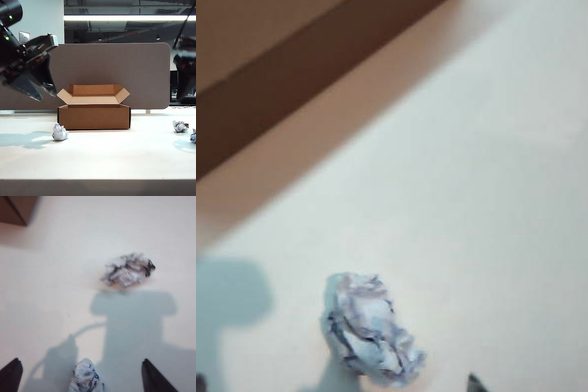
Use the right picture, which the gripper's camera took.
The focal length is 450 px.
Prompt: I need to know which of the crumpled white paper ball at 371,328 and the surface at 555,310 is farther from the camera.
Response: the surface at 555,310

Prompt: Let me check the distance from the surface at 363,2 to the crumpled white paper ball at 371,328. Answer in cm. Don't use digits.
Response: thirteen centimetres

Prompt: Let me know the depth of the surface at 580,18. Answer in cm. Don't use digits.
Response: twenty-eight centimetres

